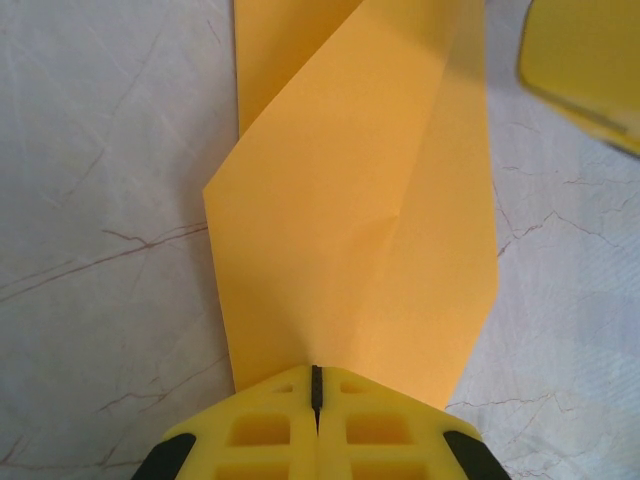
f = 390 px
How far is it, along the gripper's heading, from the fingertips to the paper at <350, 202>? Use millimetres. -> 23
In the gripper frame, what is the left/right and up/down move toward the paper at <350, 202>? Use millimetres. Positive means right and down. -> 8, -38
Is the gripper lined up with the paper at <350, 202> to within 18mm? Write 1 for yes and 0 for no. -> 0
